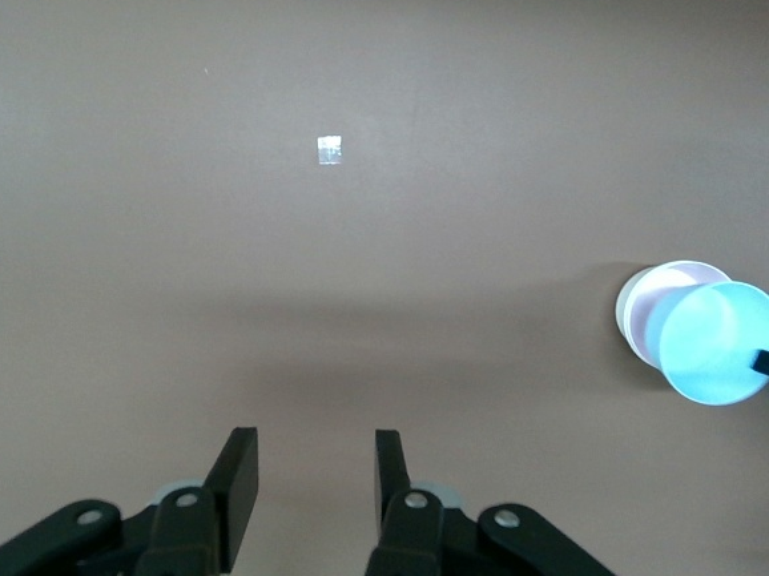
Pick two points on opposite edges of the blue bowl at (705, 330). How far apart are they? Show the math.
Actual size ≈ 12.4 cm
Edges: (707, 285), (707, 403)
Size in the image = 403 - 285 = 118 px
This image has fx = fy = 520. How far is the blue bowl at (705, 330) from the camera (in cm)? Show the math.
Distance = focal length · actual size / size in the image = 520 · 12.4 / 118 = 54.6 cm
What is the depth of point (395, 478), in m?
0.13
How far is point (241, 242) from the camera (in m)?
0.58
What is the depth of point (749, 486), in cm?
59.3
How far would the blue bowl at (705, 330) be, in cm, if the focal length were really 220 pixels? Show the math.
Distance = focal length · actual size / size in the image = 220 · 12.4 / 118 = 23.1 cm
